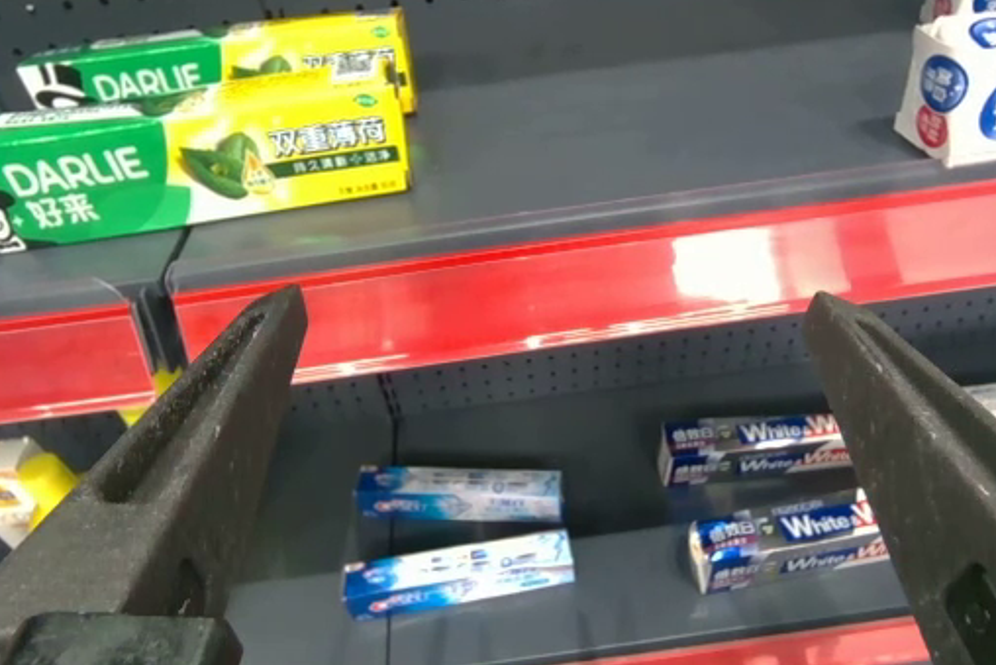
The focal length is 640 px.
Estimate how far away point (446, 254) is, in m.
0.243
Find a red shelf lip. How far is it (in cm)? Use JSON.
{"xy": [432, 310], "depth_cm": 24.7}
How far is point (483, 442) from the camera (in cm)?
66.7
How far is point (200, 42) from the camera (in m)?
0.310
